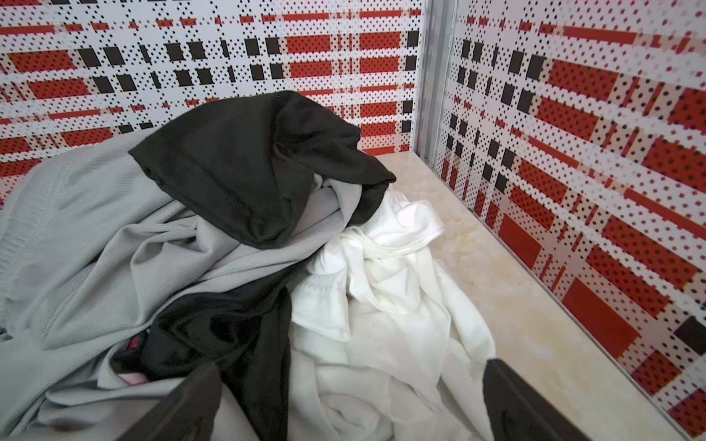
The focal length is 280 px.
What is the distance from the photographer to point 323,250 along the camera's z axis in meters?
0.21

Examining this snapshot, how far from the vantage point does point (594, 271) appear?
27.7 centimetres

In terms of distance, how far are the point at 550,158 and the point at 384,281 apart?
240mm

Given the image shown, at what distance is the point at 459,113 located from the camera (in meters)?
0.45

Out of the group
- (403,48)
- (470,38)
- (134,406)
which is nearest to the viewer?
(134,406)

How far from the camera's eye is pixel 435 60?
45.5cm

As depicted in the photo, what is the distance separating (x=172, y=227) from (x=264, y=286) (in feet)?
0.22

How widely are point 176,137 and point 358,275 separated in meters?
0.15

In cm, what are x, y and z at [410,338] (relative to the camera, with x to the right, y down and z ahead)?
(3.9, 7.5, 19.3)

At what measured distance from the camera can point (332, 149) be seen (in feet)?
0.72

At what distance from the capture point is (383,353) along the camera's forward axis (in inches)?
7.19

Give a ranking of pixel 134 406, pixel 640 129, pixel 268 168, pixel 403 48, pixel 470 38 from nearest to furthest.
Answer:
pixel 134 406
pixel 268 168
pixel 640 129
pixel 470 38
pixel 403 48

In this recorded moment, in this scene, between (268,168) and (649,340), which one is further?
(649,340)

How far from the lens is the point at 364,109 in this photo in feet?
1.67

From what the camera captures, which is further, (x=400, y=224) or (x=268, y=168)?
(x=400, y=224)

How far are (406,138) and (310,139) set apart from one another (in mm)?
363

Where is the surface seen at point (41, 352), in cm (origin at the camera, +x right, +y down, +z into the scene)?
(-15.9, 6.3, 14.6)

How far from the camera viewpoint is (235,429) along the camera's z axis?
133mm

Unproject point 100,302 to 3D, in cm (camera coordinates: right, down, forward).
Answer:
(-13.4, 4.1, 15.1)

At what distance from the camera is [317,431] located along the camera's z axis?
6.18 inches

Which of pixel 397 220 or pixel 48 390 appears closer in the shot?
pixel 48 390

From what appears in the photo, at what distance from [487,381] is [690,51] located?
0.26 m
